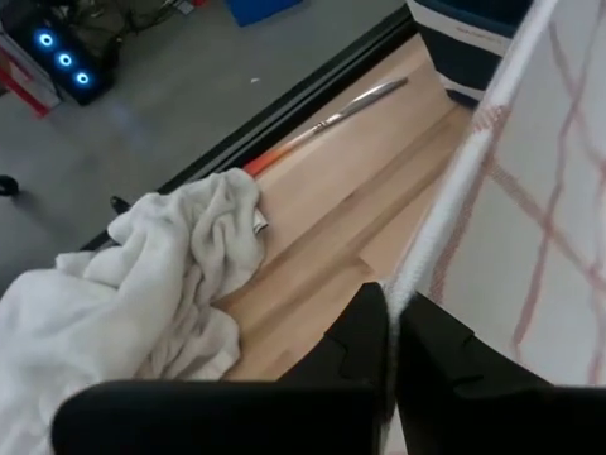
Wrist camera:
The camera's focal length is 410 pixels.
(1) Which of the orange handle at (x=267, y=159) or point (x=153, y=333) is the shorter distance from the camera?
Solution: point (x=153, y=333)
